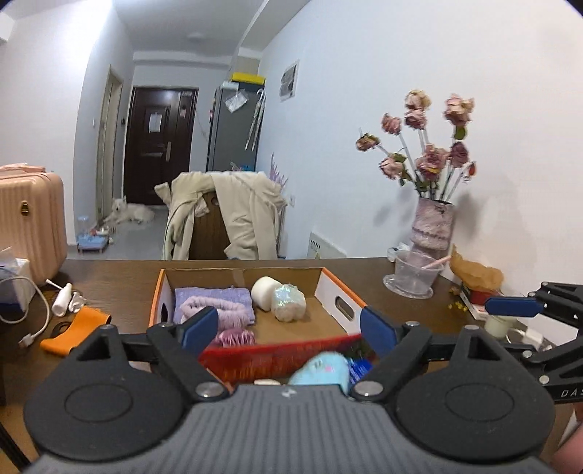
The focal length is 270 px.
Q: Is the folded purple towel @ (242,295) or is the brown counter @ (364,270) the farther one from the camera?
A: The brown counter
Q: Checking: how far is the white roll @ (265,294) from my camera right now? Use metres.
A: Roughly 0.480 meters
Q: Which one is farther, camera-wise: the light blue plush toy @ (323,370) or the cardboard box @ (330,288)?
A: The cardboard box
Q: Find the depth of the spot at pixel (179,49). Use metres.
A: Roughly 3.204 meters
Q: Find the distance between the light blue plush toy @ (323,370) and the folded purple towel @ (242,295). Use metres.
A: Roughly 0.238 meters
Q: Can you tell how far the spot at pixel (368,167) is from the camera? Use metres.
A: Roughly 1.210 meters
